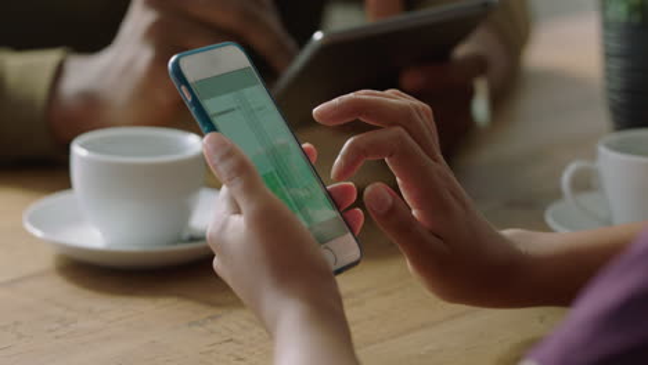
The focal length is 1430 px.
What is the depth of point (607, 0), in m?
1.13
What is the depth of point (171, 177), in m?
0.90
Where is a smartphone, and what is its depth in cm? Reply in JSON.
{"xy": [261, 140], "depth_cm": 75.1}
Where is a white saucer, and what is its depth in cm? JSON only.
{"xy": [90, 246], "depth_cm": 87.5}
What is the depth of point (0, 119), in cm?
113.9
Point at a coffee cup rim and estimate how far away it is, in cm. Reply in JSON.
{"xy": [137, 159], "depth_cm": 88.8}
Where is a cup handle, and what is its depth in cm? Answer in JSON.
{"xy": [571, 192], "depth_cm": 97.4}
